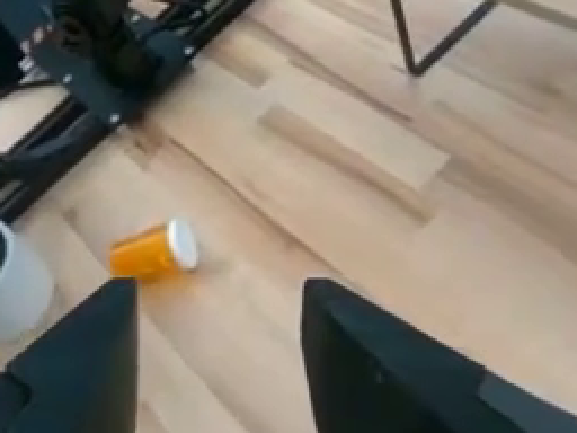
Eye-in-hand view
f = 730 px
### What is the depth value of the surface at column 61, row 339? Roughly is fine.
Around 8 cm.

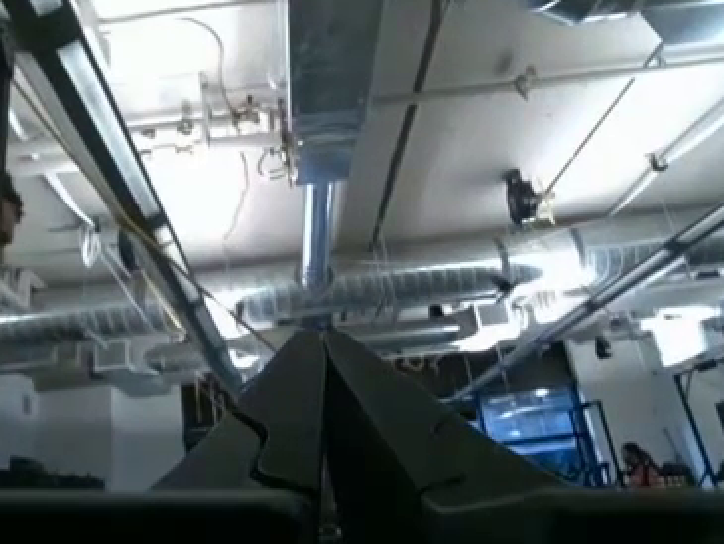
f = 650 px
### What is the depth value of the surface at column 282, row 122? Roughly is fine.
Around 296 cm.

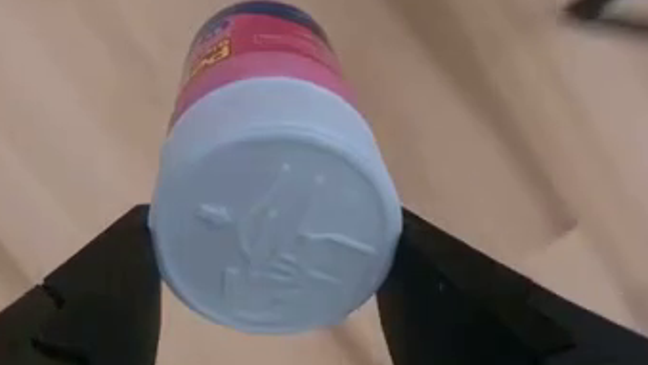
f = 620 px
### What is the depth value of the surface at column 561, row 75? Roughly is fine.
Around 34 cm.

